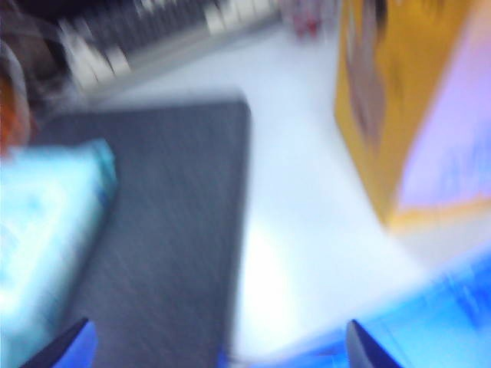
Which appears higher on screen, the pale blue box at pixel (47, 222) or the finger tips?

The pale blue box at pixel (47, 222).

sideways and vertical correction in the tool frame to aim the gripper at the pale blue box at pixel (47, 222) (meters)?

0.163 meters left, then 0.090 meters down.

